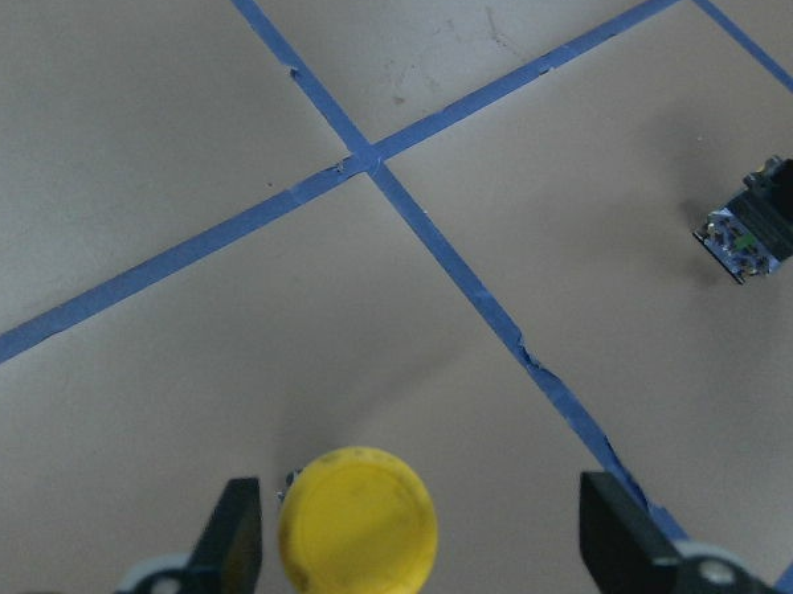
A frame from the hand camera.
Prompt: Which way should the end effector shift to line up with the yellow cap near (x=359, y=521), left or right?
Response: left

